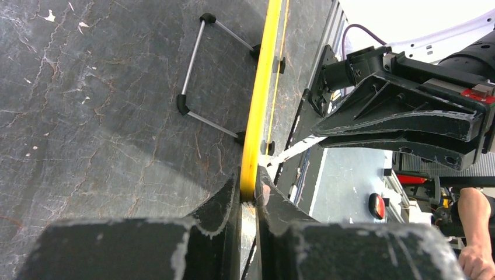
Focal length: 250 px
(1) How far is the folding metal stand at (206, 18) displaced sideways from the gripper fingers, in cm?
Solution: I'd say 5.9 centimeters to the left.
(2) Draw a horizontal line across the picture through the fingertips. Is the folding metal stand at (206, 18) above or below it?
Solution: In the picture, the folding metal stand at (206, 18) is above the fingertips.
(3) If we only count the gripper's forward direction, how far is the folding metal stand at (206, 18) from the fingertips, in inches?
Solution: 10.8 inches more.
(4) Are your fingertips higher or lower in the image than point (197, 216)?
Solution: In the image, the fingertips appear higher than point (197, 216).
